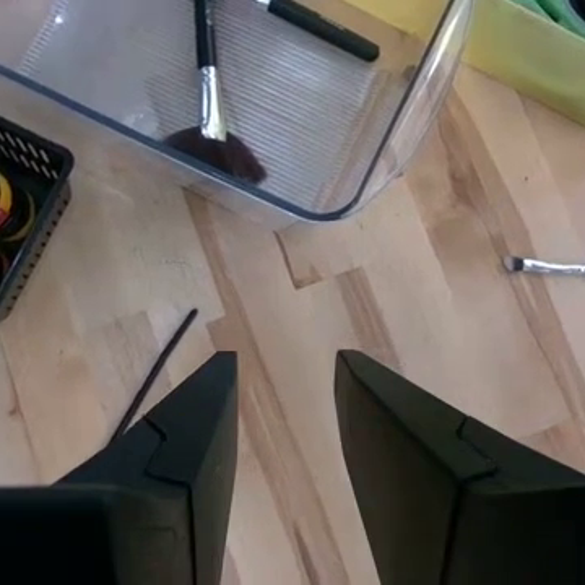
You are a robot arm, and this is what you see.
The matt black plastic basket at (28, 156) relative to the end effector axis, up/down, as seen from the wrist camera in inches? up 0.9
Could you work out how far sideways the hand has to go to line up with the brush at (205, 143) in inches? left 1.5
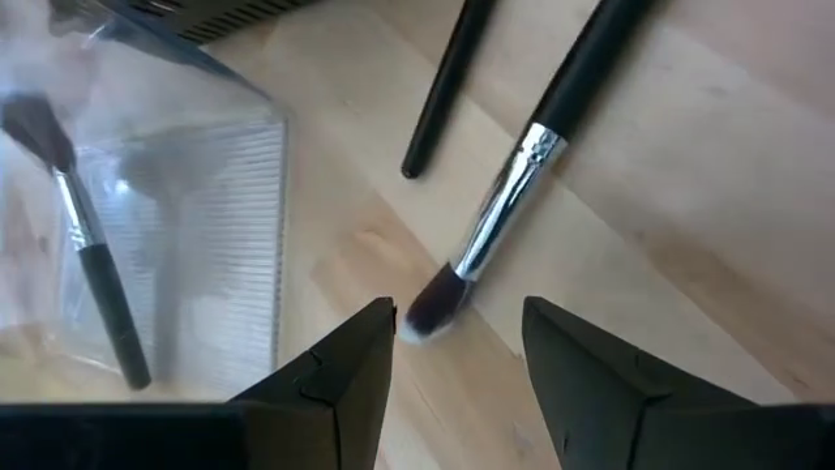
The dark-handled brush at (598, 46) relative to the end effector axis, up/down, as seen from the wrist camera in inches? up 2.6
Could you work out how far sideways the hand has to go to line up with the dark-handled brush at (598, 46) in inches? right 1.4
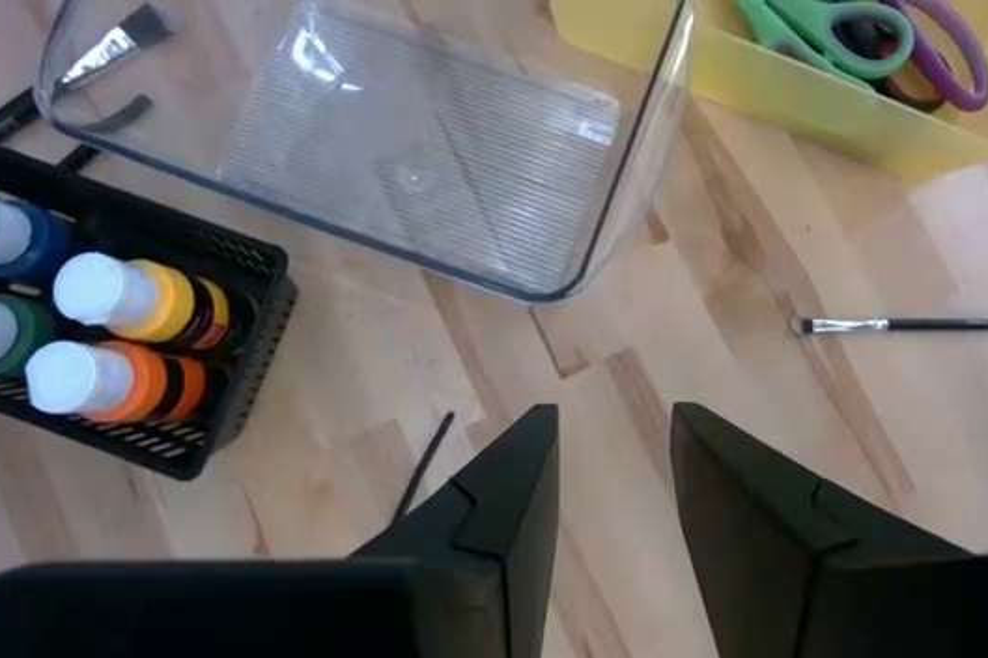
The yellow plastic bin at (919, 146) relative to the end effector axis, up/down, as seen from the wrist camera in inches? up 1.5
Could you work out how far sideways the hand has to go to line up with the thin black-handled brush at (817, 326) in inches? right 4.8
